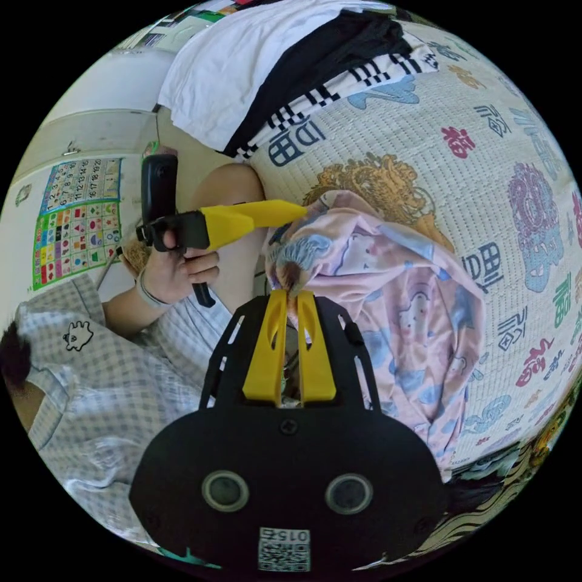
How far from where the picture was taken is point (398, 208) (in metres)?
0.186

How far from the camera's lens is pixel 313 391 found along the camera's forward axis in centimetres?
6.0

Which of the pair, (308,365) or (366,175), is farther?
(366,175)

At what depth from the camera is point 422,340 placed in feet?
0.653

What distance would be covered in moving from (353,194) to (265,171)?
0.490ft

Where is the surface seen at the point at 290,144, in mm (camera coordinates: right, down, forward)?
(2, -229, 204)

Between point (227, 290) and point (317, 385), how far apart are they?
253 millimetres

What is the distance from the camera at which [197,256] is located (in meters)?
0.176

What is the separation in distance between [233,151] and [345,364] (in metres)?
0.333

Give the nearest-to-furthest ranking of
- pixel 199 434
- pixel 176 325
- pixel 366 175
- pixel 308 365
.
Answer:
pixel 199 434, pixel 308 365, pixel 366 175, pixel 176 325

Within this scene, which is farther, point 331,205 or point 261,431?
point 331,205

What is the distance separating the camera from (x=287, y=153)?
21.1 centimetres

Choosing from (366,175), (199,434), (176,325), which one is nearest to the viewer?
(199,434)

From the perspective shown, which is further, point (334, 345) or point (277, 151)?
point (277, 151)

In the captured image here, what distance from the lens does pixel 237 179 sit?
23.8cm

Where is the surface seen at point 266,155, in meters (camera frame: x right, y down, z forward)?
(-0.037, -0.226, 0.225)

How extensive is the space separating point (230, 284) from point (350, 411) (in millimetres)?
272

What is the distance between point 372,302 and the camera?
0.218 meters

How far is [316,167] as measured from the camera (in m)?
0.206

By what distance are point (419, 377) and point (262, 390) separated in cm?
28.2

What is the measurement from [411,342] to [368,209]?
194 millimetres

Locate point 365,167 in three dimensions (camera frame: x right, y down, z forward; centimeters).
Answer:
(10.4, -17.1, 18.1)

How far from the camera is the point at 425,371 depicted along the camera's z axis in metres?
0.205
